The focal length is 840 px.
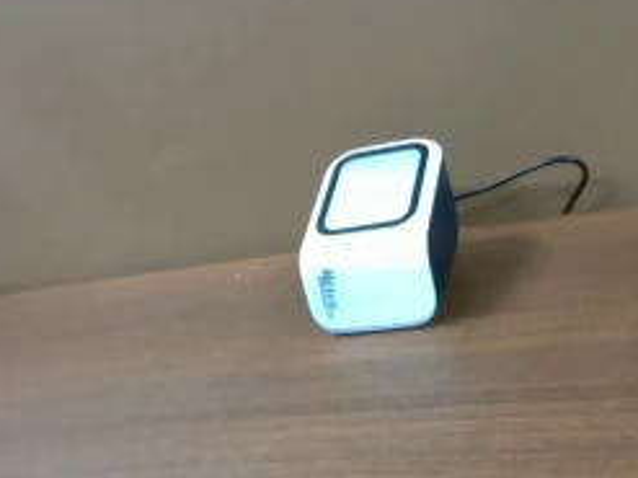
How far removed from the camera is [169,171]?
0.738m

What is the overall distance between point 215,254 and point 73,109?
17.0 cm

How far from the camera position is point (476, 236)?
0.630 metres

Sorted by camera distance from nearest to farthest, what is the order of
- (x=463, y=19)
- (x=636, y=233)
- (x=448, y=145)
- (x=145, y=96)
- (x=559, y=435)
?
(x=559, y=435) → (x=636, y=233) → (x=463, y=19) → (x=448, y=145) → (x=145, y=96)

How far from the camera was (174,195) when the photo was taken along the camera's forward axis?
74.6 centimetres

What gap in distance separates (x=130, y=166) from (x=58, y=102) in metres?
0.079

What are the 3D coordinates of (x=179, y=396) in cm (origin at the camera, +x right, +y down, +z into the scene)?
(-8.8, 10.1, 55.2)

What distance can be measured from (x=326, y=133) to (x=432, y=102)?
0.092m

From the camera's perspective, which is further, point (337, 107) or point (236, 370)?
point (337, 107)

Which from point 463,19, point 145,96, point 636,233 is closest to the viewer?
point 636,233

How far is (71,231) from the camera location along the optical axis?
0.807 metres

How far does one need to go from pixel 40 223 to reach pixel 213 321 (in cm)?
26.3

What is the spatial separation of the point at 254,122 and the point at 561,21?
10.05 inches

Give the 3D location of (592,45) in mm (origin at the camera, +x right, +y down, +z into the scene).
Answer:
(189, -134, 561)

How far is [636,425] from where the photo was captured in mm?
378

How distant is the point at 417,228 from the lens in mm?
519

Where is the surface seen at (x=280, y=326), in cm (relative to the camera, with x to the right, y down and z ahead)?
(-2.5, 6.2, 59.9)

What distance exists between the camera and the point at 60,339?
0.705 meters

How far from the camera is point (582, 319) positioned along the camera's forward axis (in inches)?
18.72

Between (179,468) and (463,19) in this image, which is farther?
(463,19)

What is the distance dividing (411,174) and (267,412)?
7.13 inches

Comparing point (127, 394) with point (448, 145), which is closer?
point (127, 394)

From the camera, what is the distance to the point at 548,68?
58.0 cm
